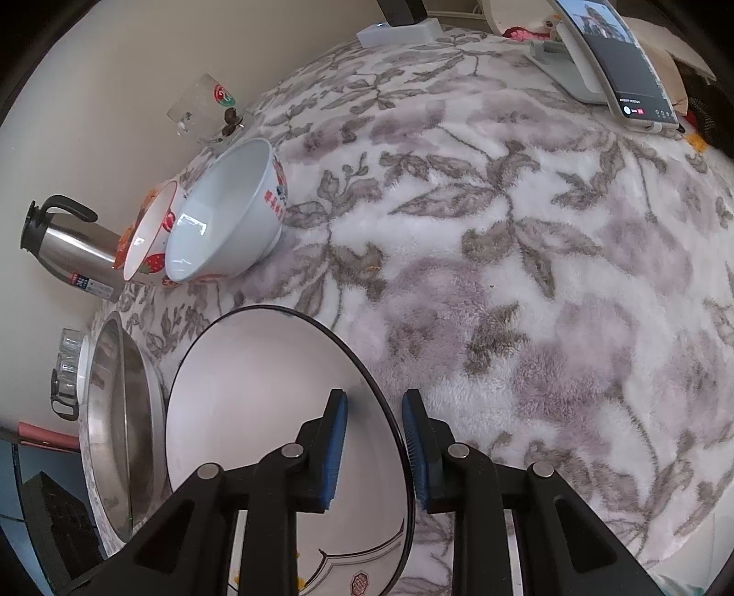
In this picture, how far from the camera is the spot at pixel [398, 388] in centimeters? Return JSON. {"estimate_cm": 12.7}
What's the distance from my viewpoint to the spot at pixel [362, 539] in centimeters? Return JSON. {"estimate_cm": 10.4}
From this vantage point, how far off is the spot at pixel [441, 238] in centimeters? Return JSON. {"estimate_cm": 13.7}
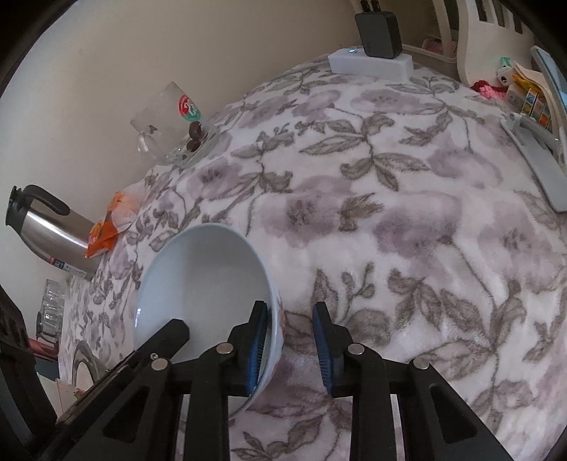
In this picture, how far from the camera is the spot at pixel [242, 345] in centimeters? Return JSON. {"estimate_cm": 8.2}
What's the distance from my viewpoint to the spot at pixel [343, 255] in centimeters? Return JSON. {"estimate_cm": 13.6}
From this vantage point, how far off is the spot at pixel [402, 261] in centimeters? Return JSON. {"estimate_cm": 11.8}
